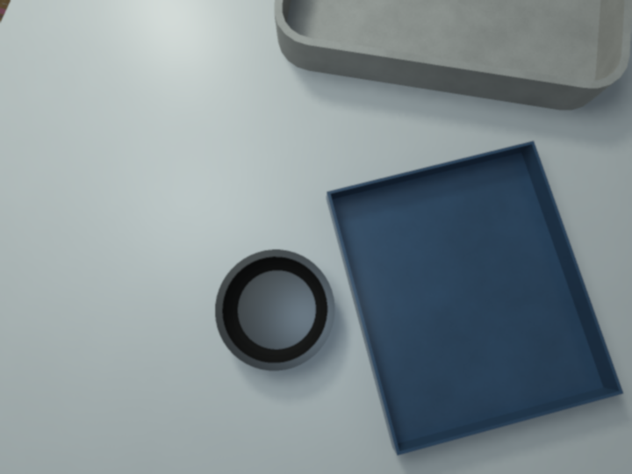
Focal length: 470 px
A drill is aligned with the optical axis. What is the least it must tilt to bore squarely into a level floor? 10 deg.
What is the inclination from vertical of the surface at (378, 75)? 0 deg.
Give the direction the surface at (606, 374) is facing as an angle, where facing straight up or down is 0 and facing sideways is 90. 90 deg.
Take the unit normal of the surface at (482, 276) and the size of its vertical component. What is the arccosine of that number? 0 deg.
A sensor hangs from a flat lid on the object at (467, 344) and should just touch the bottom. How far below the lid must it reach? 0.6 inches.
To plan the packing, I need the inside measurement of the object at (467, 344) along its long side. 6.2 inches.
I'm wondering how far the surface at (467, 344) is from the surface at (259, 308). 5.2 inches.
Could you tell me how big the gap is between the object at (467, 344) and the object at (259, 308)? 0.5 inches.
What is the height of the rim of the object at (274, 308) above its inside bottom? 0.5 inches.
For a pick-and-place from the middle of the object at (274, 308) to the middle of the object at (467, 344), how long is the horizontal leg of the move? 4.7 inches.
